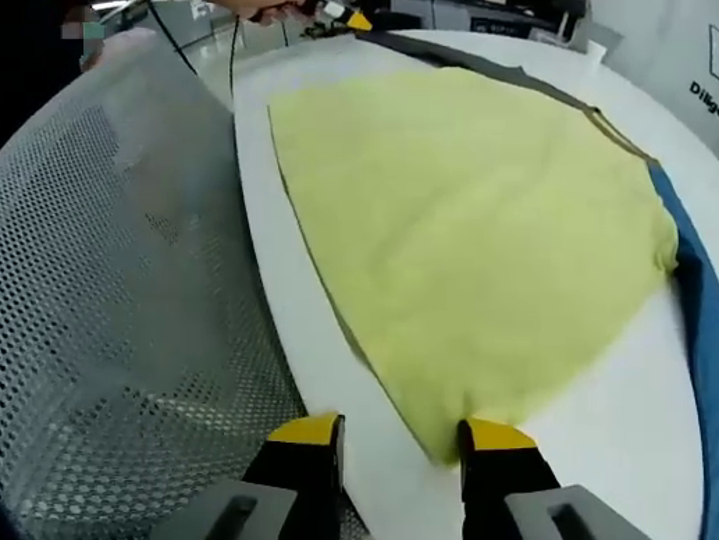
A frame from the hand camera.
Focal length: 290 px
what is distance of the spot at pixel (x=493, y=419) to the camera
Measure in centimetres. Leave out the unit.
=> 11.2
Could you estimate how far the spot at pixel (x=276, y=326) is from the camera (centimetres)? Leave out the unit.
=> 14.8
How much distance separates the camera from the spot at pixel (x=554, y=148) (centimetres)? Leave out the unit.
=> 22.0
